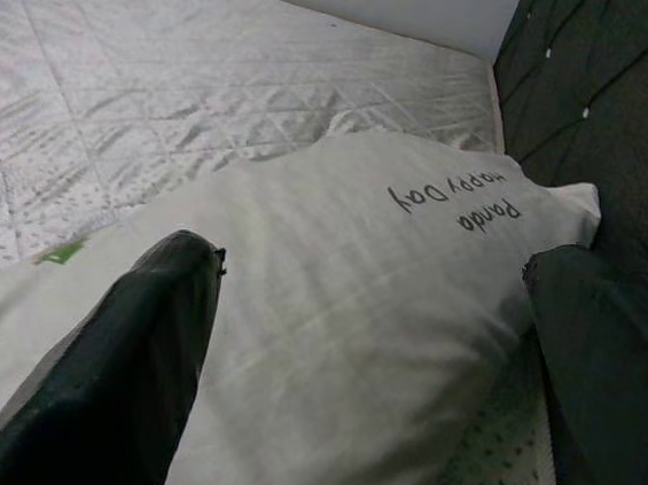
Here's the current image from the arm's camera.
Depth reading at the spot at (234, 8) in millimeters? Tell me briefly. -> The camera is separated from the spot at (234, 8) by 1131 millimeters.
Distance from camera to the spot at (322, 70): does it exceed 1600 millimeters? -> No.
What depth would a depth sensor at the camera report for the spot at (385, 243) in millimeters? Tell me briefly. -> Relative to the camera, the spot at (385, 243) sits at a depth of 344 millimeters.
